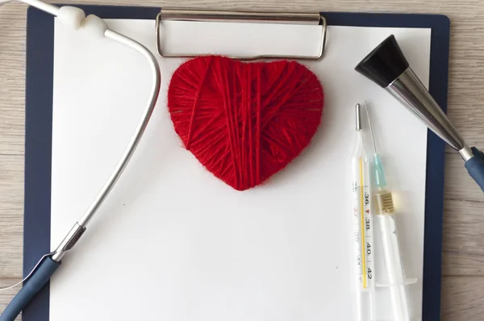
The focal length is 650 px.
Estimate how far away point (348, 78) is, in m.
0.363
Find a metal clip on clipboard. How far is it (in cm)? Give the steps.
Position in the image: (242, 18)
Endpoints: (156, 23), (326, 30)
Span in pixels = √((326 - 156)² + (30 - 23)²) = 170 px
Real span ≈ 9.3 cm
Distance from the camera = focal length · real span / span in pixels = 650 · 9.3 / 170 = 35.6 cm
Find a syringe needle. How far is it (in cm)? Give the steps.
Position in the image: (376, 157)
Endpoints: (365, 102), (381, 189)
Span in pixels = √((381 - 365)² + (189 - 102)²) = 88 px
Real span ≈ 4.9 cm
Distance from the camera = focal length · real span / span in pixels = 650 · 4.9 / 88 = 36.2 cm
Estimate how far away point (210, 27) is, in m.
0.358
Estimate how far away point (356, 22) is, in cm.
36.1
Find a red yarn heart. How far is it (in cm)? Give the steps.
Position in the image: (244, 115)
Endpoints: (168, 107), (319, 120)
Span in pixels = √((319 - 168)² + (120 - 107)²) = 152 px
Real span ≈ 8.2 cm
Distance from the camera = focal length · real span / span in pixels = 650 · 8.2 / 152 = 35.1 cm
